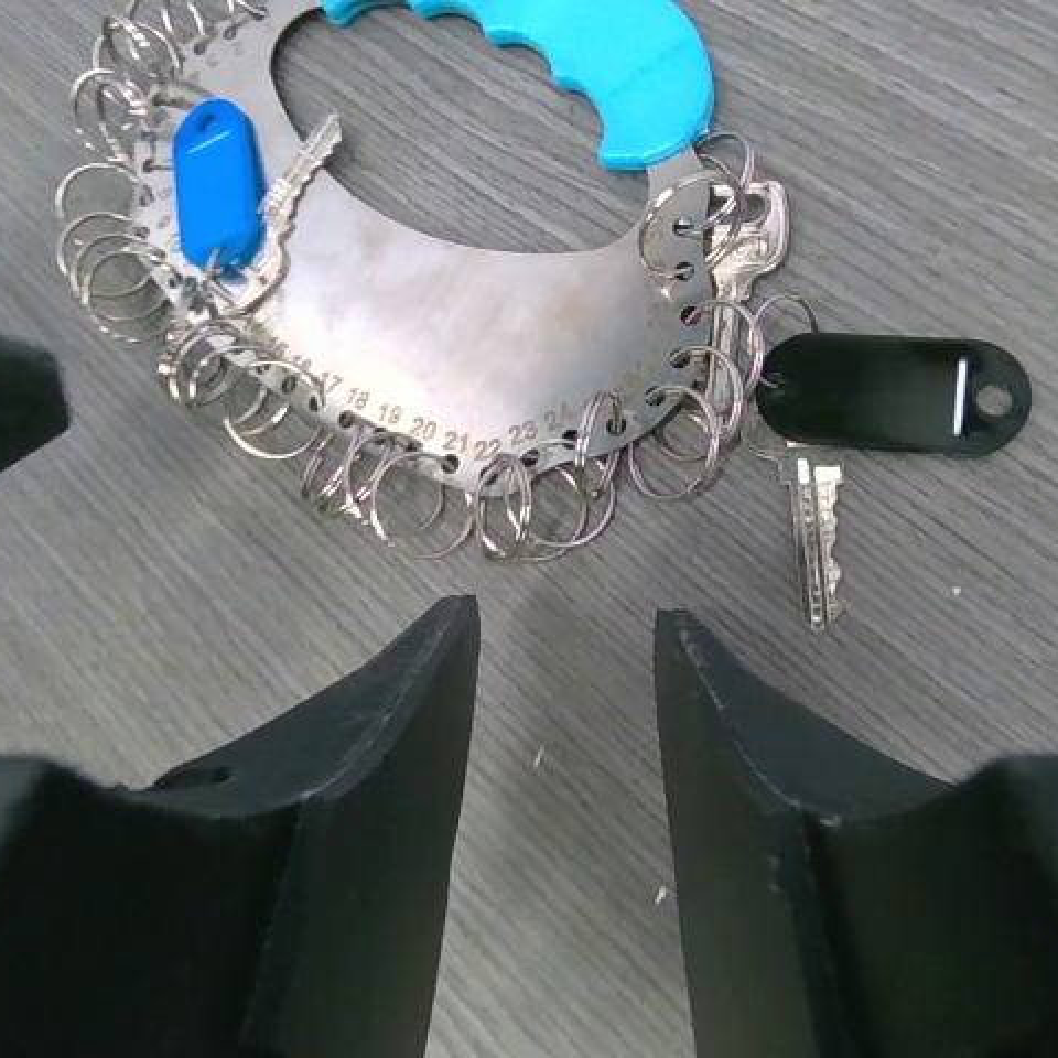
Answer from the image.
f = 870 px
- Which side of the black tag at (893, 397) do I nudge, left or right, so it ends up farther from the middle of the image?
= left
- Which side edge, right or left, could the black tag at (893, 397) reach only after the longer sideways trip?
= left
